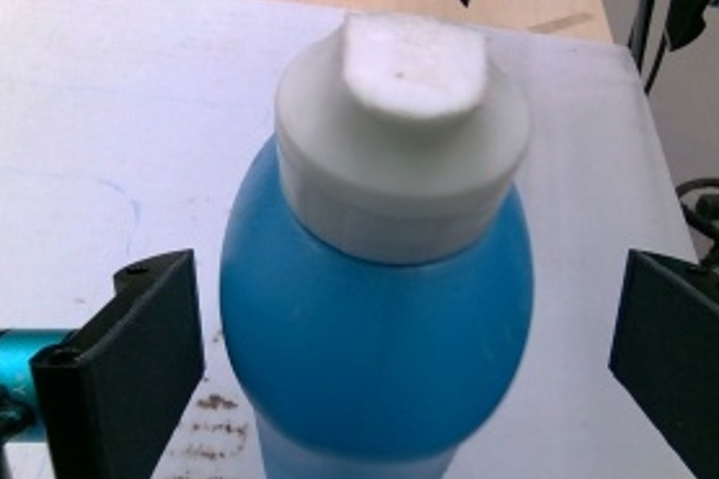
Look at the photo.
> What's the actual width across the white flip-top cap at (402, 117)? A rough figure will do.
3 cm
> Quick one: depth of the bottle at (376, 283)? A rough figure will do.
7 cm from the camera.
> Tell me the distance from the camera to the white flip-top cap at (402, 117). A rough figure will do.
6 cm or so.
